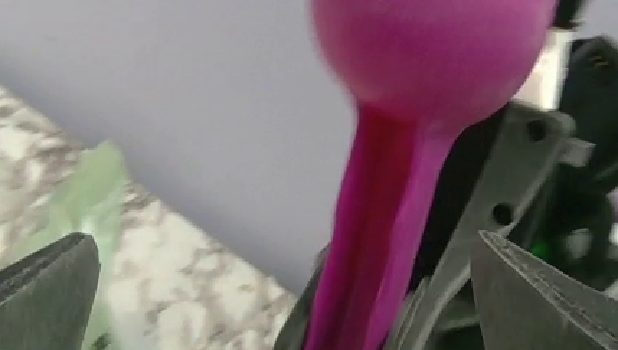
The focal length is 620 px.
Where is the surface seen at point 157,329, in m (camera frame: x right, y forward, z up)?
(-0.155, 0.641, -0.158)

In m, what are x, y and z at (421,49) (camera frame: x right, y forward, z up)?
(0.025, 0.137, 0.028)

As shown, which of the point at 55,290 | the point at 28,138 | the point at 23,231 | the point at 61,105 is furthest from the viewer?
the point at 61,105

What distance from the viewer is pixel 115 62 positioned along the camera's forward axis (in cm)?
74.8

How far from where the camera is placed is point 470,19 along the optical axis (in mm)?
133

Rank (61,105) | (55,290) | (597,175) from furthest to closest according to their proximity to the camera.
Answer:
(61,105), (597,175), (55,290)

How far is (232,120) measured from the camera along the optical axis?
77.2 cm

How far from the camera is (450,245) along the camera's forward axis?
7.94 inches

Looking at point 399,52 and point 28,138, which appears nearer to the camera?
point 399,52

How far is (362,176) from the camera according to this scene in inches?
6.52

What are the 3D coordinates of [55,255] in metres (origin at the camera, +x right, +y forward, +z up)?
(-0.051, 0.126, -0.016)

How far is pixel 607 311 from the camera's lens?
0.313 feet

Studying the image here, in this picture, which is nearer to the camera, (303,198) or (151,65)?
(151,65)

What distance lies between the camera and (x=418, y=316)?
0.186 meters

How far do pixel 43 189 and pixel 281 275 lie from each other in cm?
34.3

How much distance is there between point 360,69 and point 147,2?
625mm

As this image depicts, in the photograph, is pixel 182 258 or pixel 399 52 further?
pixel 182 258

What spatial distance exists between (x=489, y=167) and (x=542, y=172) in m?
0.018

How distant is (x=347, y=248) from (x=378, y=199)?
1.7cm

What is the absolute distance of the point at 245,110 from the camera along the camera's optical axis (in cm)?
76.4

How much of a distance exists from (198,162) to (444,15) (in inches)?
27.14

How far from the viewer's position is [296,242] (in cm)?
84.6

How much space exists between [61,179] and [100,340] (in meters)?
0.401
